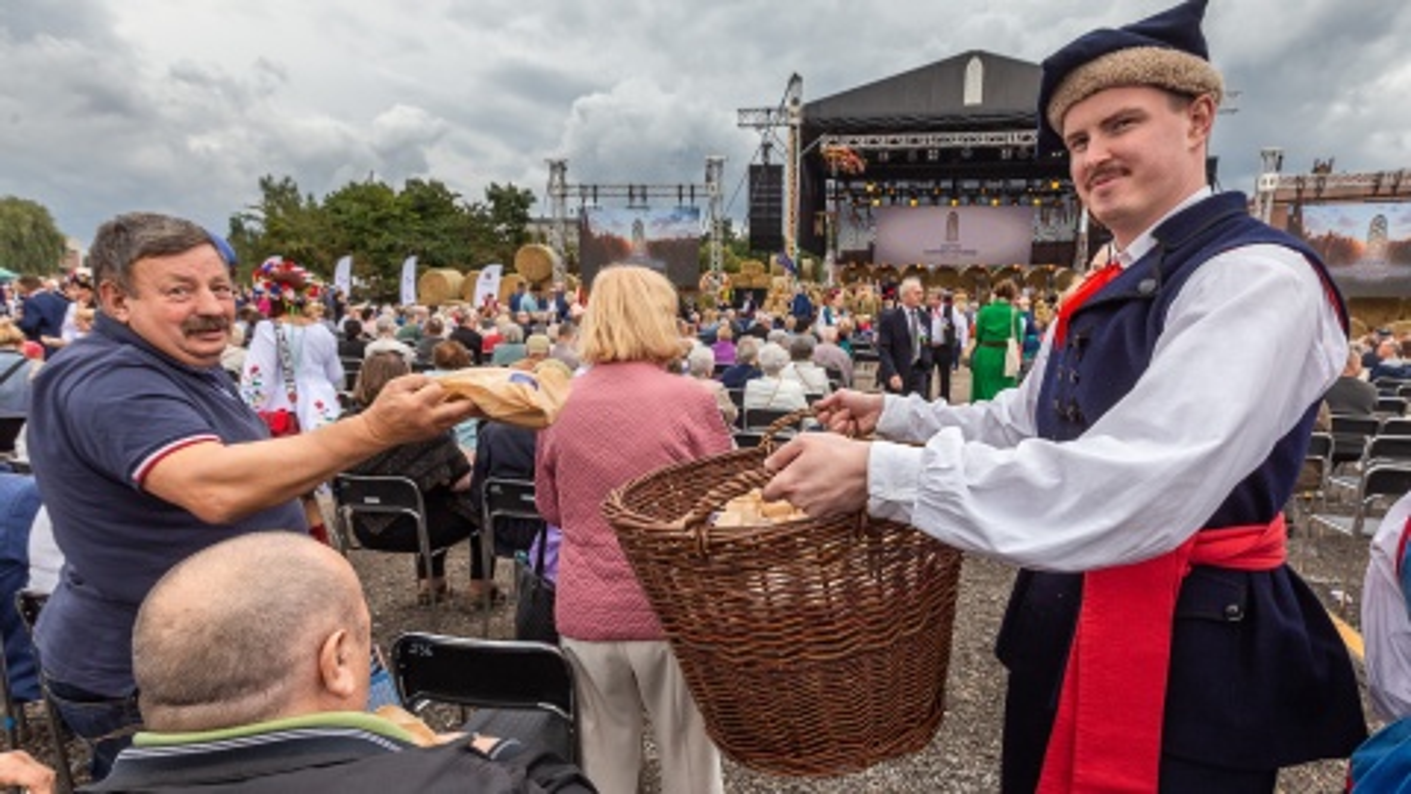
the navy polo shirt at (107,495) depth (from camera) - 1.44 meters.
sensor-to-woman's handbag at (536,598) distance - 2.43 meters.
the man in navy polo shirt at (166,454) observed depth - 1.35 meters.
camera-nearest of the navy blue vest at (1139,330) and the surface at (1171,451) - The surface at (1171,451).
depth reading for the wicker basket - 1.18 meters.
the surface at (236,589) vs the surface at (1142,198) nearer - The surface at (236,589).
